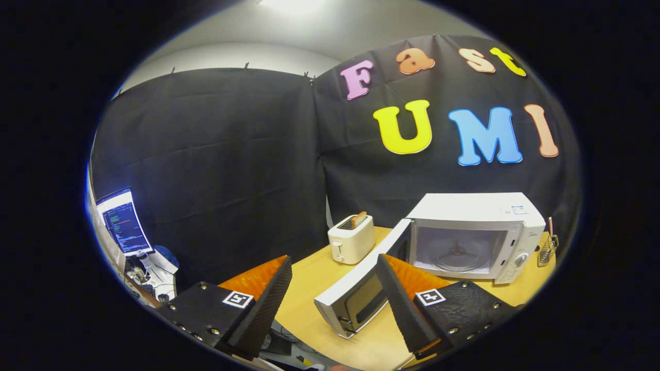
* **estimated depth of the table @ (314, 278):** 53.3 centimeters
* **depth of point (314, 292):** 45.1 centimeters
* **nearer of point (447, 178) and the toaster @ (351, 239):** the toaster @ (351, 239)
* **distant one of point (381, 96), point (456, 100):** point (381, 96)
* **point (326, 113) camera range:** 108.2 centimeters
* **point (412, 147) depth (from camera):** 76.3 centimeters
